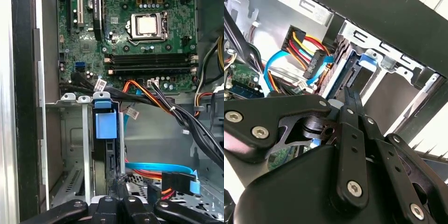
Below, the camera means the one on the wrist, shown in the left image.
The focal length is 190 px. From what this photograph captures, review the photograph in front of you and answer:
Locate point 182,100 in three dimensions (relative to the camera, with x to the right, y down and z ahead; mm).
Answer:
(128, -21, 339)

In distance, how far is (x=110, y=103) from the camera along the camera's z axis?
0.184 metres

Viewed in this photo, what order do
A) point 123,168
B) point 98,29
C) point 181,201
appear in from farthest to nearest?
1. point 98,29
2. point 181,201
3. point 123,168

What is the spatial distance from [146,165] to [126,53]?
0.199 m

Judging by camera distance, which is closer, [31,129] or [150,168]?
[31,129]

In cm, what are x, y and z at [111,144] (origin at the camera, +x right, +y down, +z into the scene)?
(0.0, 3.5, 19.4)

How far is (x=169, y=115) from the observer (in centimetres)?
35.1

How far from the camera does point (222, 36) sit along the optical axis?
1.058ft

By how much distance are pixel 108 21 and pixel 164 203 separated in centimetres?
31.1

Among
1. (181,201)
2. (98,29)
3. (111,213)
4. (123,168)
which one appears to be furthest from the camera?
(98,29)

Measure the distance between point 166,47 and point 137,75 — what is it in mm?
74

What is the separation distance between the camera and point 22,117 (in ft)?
0.554

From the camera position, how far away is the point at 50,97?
268 millimetres

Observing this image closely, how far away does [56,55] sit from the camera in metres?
0.313

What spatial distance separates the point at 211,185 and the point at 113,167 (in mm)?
187

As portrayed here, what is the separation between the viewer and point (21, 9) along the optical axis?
169 mm

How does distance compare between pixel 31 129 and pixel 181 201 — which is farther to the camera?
pixel 181 201

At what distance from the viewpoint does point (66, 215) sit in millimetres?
95

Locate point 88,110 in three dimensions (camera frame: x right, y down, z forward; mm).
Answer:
(-25, -2, 195)

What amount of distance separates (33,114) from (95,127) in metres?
0.062

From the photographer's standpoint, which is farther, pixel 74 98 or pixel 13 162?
pixel 13 162

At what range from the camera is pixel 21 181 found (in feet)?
0.554

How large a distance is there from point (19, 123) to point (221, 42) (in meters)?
0.336
